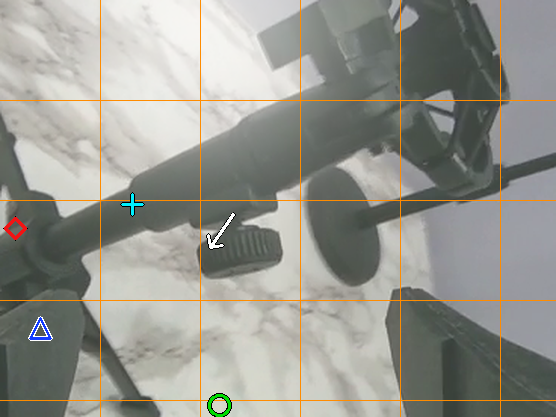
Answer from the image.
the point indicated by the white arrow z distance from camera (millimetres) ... 149
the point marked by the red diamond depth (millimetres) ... 195
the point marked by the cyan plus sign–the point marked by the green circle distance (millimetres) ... 211
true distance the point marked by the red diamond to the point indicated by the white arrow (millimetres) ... 85
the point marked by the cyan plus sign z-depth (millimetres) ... 166
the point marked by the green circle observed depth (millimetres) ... 342
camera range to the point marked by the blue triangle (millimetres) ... 119
